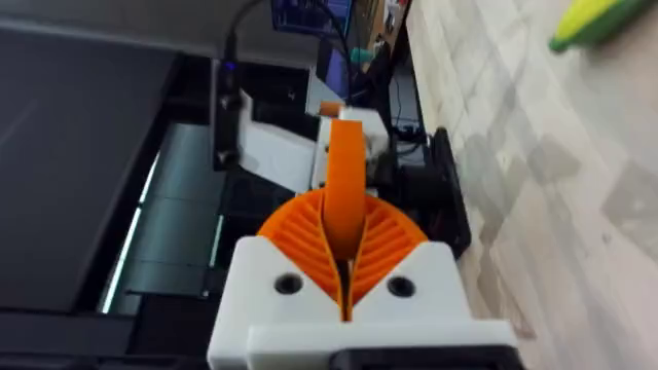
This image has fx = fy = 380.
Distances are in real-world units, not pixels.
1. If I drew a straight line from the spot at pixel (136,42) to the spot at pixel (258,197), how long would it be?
Around 1.89 m.
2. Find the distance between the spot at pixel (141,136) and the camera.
It's about 3.05 m away.
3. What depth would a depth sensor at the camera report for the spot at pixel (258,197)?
Maybe 3.61 m.
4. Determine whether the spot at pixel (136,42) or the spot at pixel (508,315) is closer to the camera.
The spot at pixel (508,315) is nearer.
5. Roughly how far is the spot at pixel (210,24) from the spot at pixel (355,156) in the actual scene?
Straight line: 3.83 m.
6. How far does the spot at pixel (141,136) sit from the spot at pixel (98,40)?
That's roughly 1.20 m.
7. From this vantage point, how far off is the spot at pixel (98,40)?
Estimated at 3.47 m.
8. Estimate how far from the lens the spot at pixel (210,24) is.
Its depth is about 3.50 m.
